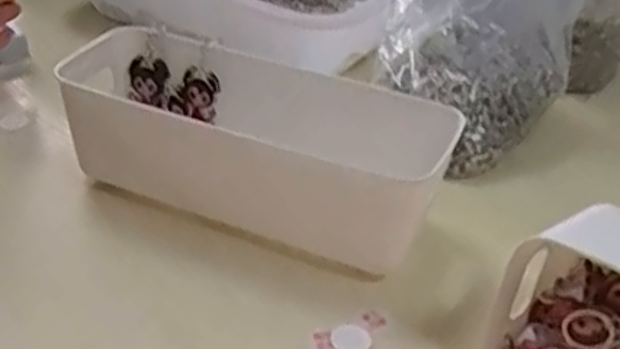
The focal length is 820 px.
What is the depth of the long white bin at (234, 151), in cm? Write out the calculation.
Endpoints: (55, 71), (433, 198)
True size ≈ 26.6 cm
Apparent size = √((433 − 55)² + (198 − 71)²) = 399 px
Distance = focal length × true size / apparent size = 820 × 26.6 / 399 = 54.7 cm
